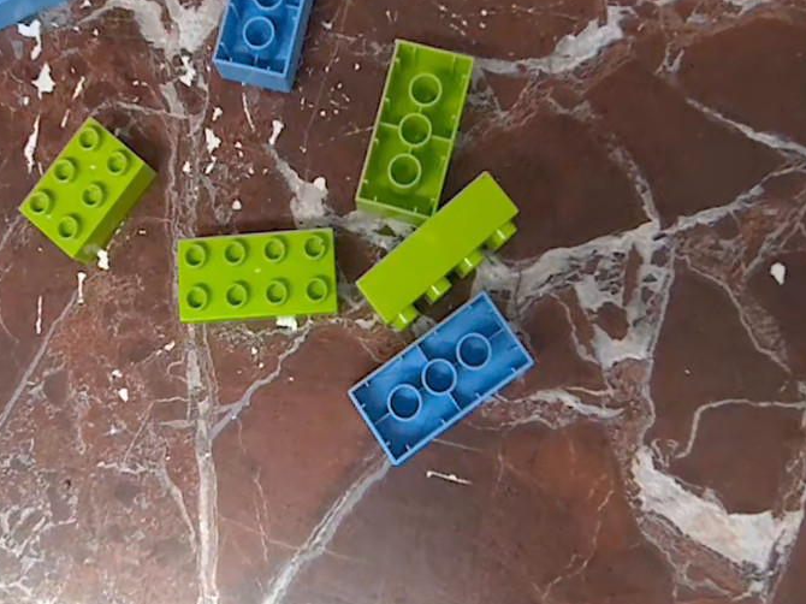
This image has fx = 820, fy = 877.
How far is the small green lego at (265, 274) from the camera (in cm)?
33.1
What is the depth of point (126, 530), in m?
0.338
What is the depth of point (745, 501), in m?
0.312
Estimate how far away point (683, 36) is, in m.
0.337
